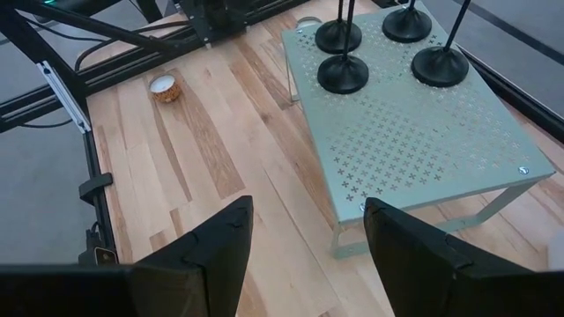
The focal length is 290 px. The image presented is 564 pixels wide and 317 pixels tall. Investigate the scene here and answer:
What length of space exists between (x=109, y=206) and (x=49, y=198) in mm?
1348

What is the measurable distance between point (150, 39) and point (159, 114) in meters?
0.184

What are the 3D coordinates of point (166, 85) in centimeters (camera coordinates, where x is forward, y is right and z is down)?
(59.8, -24.6, -15.7)

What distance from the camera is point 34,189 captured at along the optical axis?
1.526 meters

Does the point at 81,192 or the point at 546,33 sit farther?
the point at 546,33

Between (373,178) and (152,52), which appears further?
(152,52)

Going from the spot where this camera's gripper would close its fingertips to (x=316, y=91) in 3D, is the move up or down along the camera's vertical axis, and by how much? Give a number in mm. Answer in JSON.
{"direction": "up", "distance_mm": 111}

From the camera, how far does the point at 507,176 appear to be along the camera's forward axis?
0.292 metres

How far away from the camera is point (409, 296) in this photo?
7.5cm

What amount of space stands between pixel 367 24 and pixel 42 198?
1.800m

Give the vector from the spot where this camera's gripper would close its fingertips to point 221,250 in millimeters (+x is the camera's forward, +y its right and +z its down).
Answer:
(-41, -25, 3)

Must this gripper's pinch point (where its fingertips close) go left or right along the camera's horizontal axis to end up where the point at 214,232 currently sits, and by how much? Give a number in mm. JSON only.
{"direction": "left", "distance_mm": 28}

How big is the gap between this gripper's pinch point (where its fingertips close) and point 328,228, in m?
0.348

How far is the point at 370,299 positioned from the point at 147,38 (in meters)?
0.678

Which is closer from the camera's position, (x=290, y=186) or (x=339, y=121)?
(x=339, y=121)

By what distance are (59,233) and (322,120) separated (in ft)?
5.208

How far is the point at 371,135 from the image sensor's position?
0.338 metres

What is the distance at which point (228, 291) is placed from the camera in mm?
76

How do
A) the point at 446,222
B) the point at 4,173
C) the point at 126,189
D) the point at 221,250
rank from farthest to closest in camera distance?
the point at 4,173 > the point at 126,189 > the point at 446,222 > the point at 221,250

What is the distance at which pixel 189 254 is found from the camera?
62 mm

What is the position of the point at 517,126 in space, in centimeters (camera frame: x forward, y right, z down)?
(31.8, 26.5, -3.8)

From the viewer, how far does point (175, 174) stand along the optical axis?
524 millimetres

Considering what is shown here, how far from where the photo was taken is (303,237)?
43.9cm

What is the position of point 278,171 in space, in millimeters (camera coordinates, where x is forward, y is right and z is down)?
(503, -7, 20)

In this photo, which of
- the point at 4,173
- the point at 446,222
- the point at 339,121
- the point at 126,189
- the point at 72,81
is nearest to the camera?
the point at 339,121

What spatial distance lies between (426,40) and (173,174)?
18.48 inches

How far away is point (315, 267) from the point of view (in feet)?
1.363
